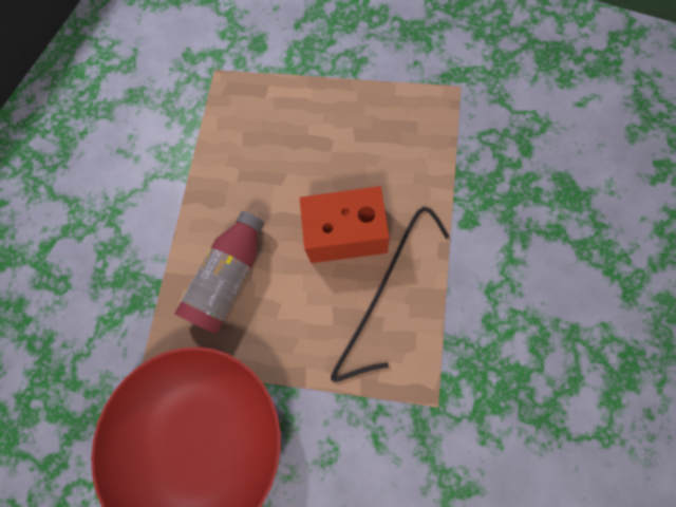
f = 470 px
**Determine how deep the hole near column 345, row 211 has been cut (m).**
0.005 m

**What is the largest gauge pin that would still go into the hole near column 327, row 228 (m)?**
0.012 m

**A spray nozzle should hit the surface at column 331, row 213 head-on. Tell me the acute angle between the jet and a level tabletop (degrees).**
90°

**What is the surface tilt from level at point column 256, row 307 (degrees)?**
0°

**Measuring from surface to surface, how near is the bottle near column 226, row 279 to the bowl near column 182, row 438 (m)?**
0.019 m

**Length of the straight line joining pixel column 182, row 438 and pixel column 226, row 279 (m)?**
0.174 m

